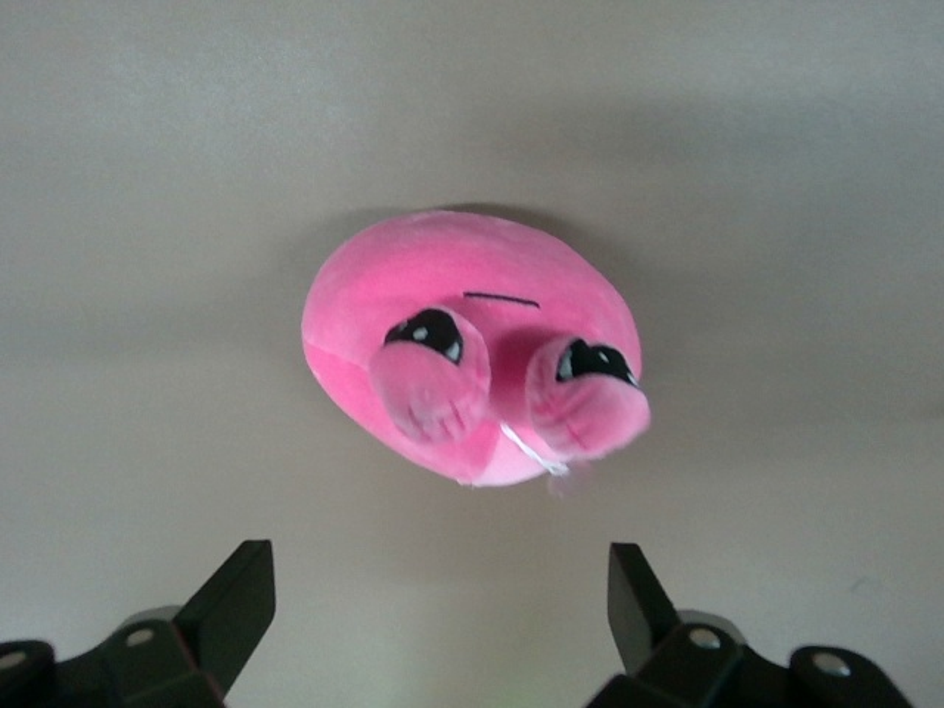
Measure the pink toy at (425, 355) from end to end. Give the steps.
Actual size ≈ 17.4 cm
Endpoints: (314, 375), (631, 319)
Size in pixels = sqrt((631 - 314)^2 + (375 - 319)^2) = 322 px
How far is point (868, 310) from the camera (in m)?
0.40
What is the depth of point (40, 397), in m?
0.41
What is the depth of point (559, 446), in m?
0.22
